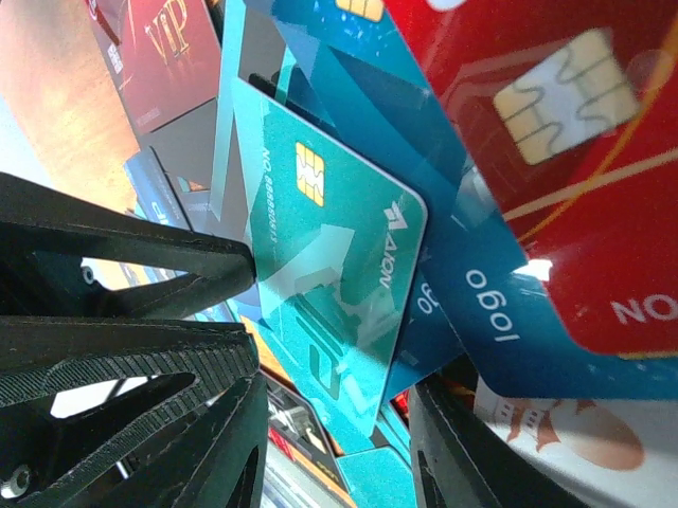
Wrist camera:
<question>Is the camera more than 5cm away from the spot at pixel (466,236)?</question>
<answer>Yes.</answer>
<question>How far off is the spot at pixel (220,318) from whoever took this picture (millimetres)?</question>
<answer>Roughly 201mm.</answer>
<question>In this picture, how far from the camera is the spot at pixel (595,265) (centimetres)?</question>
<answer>Roughly 4.8cm.</answer>
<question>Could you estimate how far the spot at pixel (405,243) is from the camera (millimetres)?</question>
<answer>Roughly 70mm.</answer>
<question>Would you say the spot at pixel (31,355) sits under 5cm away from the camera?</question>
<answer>No.</answer>
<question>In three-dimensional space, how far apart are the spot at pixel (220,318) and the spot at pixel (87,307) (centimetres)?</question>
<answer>Roughly 6.8cm.</answer>
